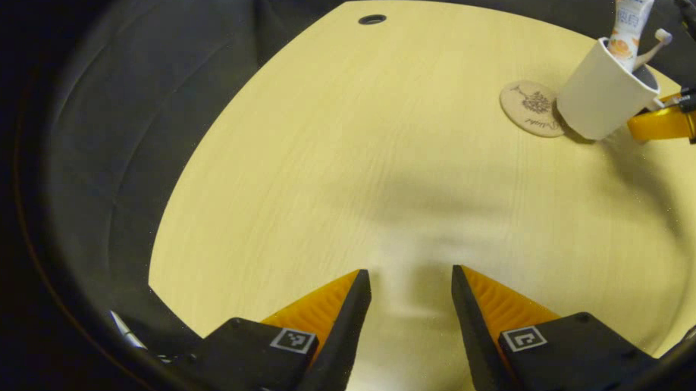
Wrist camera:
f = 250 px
Need depth of the counter at pixel (372,181) from the camera. Measure in meters. Number only.
0.226
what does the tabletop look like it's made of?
light wood or wood laminate
I need the actual distance from the counter at pixel (372,181) to the point at (427,107), not the on-screen one. Measure in meters. Number only.
0.119
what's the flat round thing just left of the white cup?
it's a round tan coaster with a dark design printed on it.
Please tell me the depth of the coaster at pixel (533,108) as seen from the camera. Measure in meters. Number only.
0.206
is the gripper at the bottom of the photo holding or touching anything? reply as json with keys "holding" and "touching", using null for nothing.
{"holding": null, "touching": null}
